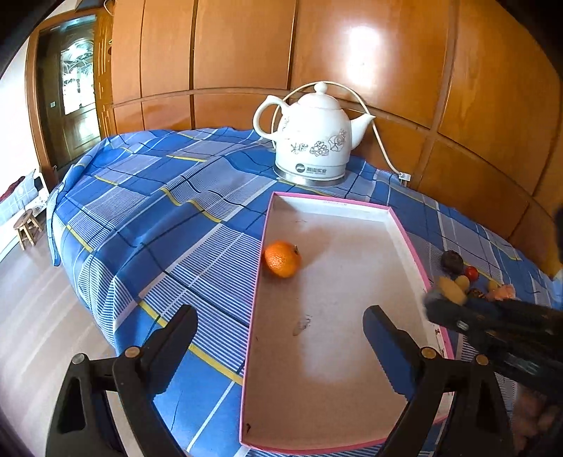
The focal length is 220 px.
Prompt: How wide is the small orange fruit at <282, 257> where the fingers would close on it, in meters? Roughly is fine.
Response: 0.03 m

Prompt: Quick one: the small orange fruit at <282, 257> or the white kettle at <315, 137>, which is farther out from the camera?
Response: the white kettle

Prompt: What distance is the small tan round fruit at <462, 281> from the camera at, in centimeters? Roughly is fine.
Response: 23 cm

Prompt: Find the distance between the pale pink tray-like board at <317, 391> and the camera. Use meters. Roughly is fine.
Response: 0.15 m

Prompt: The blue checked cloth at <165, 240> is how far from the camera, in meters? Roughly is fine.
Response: 0.24 m

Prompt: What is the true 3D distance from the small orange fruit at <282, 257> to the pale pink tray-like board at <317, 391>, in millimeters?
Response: 127 mm

